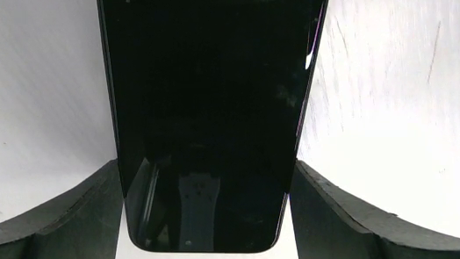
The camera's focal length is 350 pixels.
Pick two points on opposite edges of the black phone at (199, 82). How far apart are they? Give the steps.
Real span ~ 6.8 cm
Edges: (108, 82), (310, 82)
Span in the image = 310 - 108 = 202 px
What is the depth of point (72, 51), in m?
0.122
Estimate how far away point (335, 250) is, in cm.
9.2
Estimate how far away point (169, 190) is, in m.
0.139
